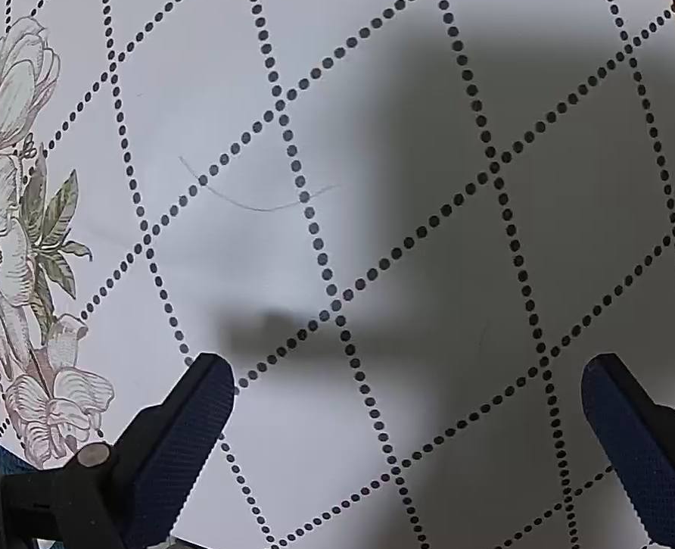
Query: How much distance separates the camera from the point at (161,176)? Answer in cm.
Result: Approx. 41.9 cm.
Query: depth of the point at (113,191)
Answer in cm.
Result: Approx. 42.8 cm.
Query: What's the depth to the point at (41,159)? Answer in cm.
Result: Approx. 43.7 cm.
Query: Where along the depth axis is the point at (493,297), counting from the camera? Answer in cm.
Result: Approx. 39.8 cm.
